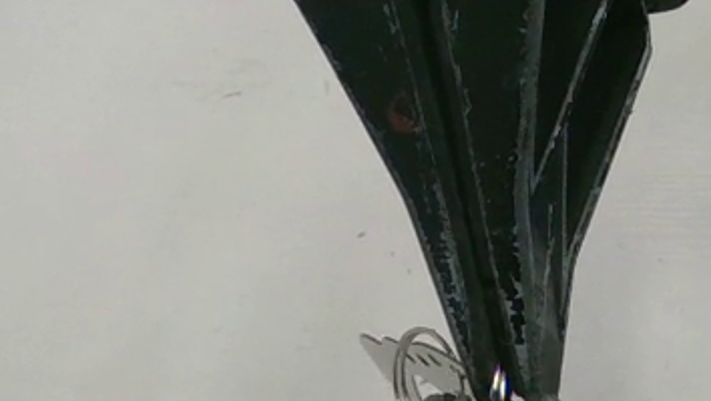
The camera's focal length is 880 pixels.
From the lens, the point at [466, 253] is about 13.6 cm away.
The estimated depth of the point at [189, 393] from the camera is 50.7 cm.
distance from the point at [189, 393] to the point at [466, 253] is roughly 39.9 cm
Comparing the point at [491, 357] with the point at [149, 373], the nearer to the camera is the point at [491, 357].
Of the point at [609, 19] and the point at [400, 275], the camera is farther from the point at [400, 275].
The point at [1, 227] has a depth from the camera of 62.4 cm.
